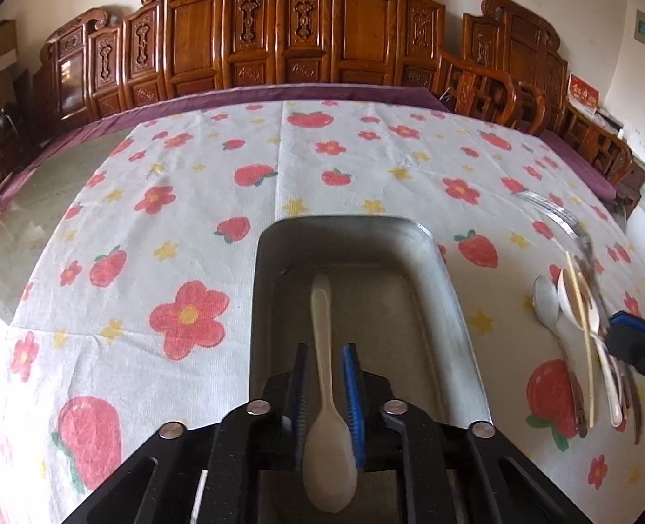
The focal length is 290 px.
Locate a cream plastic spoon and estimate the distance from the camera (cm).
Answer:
(325, 365), 18.0 cm

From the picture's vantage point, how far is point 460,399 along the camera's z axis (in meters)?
0.14

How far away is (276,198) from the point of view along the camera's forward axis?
30.4 centimetres

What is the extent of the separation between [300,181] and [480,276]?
0.22m

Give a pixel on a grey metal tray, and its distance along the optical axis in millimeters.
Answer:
(456, 309), 158 millimeters

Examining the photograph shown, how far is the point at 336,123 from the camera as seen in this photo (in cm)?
44.7

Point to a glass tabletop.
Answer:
(49, 207)

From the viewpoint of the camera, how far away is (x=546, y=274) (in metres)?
0.25

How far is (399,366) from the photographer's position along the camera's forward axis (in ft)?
0.61

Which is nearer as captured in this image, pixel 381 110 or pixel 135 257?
pixel 135 257

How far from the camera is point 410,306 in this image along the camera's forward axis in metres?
0.22

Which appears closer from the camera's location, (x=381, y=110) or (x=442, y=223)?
(x=442, y=223)

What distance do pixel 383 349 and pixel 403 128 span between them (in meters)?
0.41

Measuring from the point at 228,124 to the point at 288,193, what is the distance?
24.7 centimetres

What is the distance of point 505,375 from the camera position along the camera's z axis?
7.09 inches

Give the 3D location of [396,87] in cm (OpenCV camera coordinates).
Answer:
(30.9, -74.8, 102.6)

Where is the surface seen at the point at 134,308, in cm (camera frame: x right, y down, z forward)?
(-16.3, 3.8, 20.8)

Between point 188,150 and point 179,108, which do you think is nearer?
point 188,150

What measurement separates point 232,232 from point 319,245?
0.10m

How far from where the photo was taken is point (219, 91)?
0.94 metres
